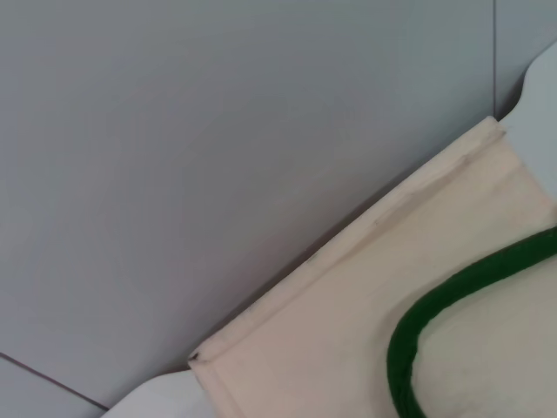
* **the handle at (452, 297) distance from lens:** 29.9 cm
* **sensor-to-handbag at (348, 349) distance:** 31.5 cm
* **range to point (305, 354):** 31.6 cm
* **farther target (point (307, 288), point (152, 43)):** Point (307, 288)
* **depth offset point (249, 225) relative to point (314, 30):** 6.4 cm
* **point (52, 388) depth value:** 35.4 cm
* **camera depth of point (444, 286):** 30.1 cm
